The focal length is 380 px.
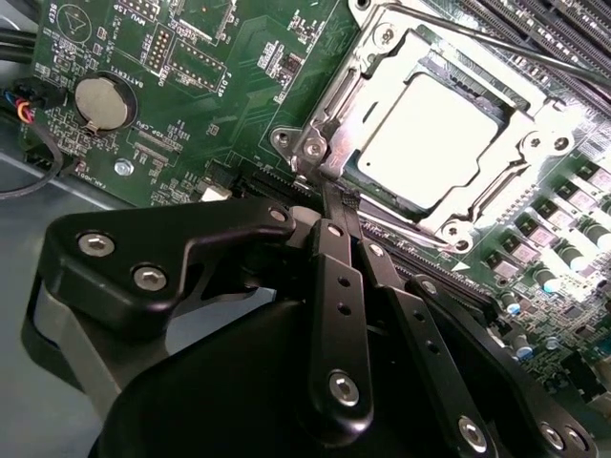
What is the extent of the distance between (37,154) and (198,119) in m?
0.07

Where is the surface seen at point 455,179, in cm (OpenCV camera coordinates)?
(6.0, -1.9, 15.0)

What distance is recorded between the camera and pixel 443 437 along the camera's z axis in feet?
0.21

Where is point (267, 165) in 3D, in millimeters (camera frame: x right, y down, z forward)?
(-15, -26, 158)

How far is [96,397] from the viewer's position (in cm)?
6.5

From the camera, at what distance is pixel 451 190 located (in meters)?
0.15

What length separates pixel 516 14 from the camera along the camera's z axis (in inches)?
4.87

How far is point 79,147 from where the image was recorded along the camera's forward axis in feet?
0.52

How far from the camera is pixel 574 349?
20.2 cm

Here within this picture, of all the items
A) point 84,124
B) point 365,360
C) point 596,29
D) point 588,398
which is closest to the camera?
point 365,360

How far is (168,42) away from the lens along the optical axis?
0.14m

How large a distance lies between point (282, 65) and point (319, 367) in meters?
0.11

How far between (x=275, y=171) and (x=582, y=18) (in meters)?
0.12

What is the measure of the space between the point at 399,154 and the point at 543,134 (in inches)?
2.11

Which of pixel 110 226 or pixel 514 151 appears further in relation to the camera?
pixel 514 151

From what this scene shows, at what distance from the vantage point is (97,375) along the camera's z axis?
64 mm

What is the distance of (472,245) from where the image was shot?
0.559 ft

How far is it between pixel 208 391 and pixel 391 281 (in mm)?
65

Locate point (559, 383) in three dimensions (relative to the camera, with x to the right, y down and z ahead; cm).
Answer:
(14.3, 8.7, 20.9)

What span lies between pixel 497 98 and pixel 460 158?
2.5 centimetres

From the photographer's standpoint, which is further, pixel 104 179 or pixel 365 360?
pixel 104 179

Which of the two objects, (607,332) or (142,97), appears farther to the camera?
(607,332)

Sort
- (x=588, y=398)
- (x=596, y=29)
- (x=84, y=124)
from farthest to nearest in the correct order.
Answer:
1. (x=588, y=398)
2. (x=84, y=124)
3. (x=596, y=29)
